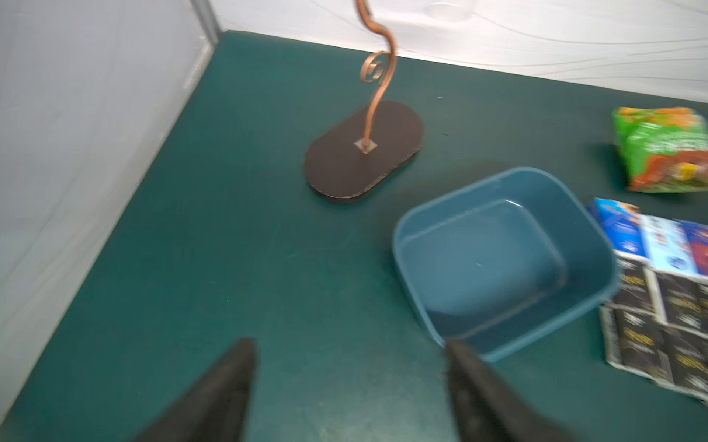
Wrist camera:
Between the spot at (496, 249) and the spot at (251, 71), the one more in the foreground is the spot at (496, 249).
The spot at (251, 71) lies at a distance from the spot at (373, 209) of about 360 millimeters.
The z-distance from the camera to the spot at (373, 209) is 367 millimeters.
The camera sees the spot at (238, 159) at a depth of 400 millimeters.
Along the camera's viewing axis, the spot at (70, 411) is 268 millimeters out.
Measured from the camera, the farther of the spot at (560, 95) and the spot at (482, 382) is the spot at (560, 95).
The real-world distance between the spot at (238, 159) and the spot at (70, 411) is approximately 337 millimeters.
Between the spot at (482, 382) and the spot at (496, 249), the distance is 315 millimeters.
